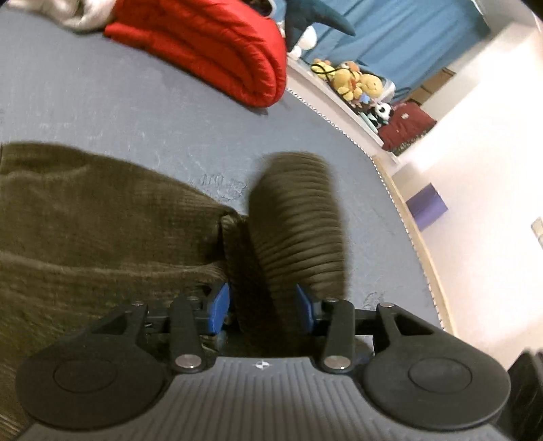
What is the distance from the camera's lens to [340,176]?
86.0 cm

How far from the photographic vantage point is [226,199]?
0.417 meters

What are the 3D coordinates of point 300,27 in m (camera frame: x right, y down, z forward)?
(0.126, -0.688, 0.658)

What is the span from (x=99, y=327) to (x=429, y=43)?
245.6 centimetres

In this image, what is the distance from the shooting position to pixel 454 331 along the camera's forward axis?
2.312 feet

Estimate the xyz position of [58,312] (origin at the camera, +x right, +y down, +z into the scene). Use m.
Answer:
(-0.167, 0.068, 0.147)

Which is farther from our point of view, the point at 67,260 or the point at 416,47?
the point at 416,47

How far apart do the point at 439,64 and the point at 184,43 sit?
2.132 m

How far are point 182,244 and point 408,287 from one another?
2.414ft

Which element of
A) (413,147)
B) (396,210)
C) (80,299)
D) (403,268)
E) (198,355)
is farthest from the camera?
(413,147)

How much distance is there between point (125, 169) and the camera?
29.1cm

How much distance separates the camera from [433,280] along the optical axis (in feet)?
2.852

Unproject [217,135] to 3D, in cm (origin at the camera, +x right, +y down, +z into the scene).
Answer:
(-10.1, -20.1, 51.7)

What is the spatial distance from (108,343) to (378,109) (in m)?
1.729

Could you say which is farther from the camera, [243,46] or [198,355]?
[243,46]

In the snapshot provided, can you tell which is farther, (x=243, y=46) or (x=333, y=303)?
(x=243, y=46)

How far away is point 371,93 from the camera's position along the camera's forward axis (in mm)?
1291

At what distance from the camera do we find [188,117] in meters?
0.492

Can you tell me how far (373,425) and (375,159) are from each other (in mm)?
1624

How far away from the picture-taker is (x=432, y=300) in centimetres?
82.8

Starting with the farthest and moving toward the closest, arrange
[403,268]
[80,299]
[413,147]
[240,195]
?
[413,147], [403,268], [240,195], [80,299]

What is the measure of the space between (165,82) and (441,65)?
7.366 ft

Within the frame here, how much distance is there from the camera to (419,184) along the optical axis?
4.780 ft
